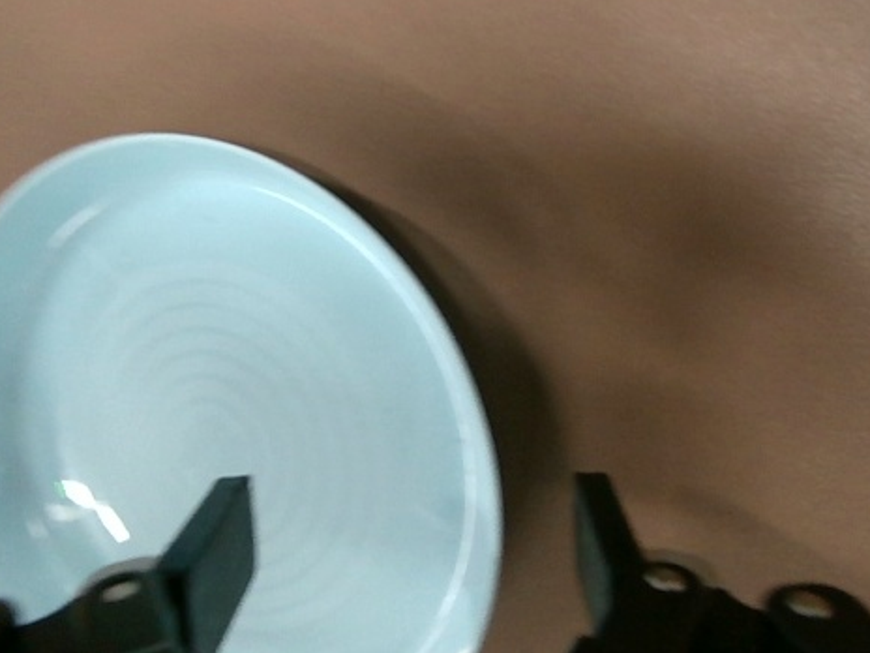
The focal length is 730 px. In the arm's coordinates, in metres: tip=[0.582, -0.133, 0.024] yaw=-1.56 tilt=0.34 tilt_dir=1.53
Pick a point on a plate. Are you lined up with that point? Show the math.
Plate: pixel (169, 318)
Going straight down, the gripper lands at: (448, 461)
Error right in the picture ≈ -0.086 m
Error up in the picture ≈ 0.032 m
Picture right, in the arm's axes = (cos(yaw), sin(yaw)) = (cos(-1.56), sin(-1.56)) = (0.011, -1.000)
Picture up, in the arm's axes = (-sin(yaw), cos(yaw)) = (1.000, 0.011)
Move = error right * picture right + error up * picture up = -0.086 * (0.011, -1.000) + 0.032 * (1.000, 0.011) = (0.031, 0.086) m
Target = tip + move = (0.582, -0.133) + (0.031, 0.086) = (0.613, -0.047) m
Distance to move = sqrt(0.031^2 + 0.086^2) = 0.091 m
Lined up (within 0.02 m)? 0.091 >= 0.02, so no
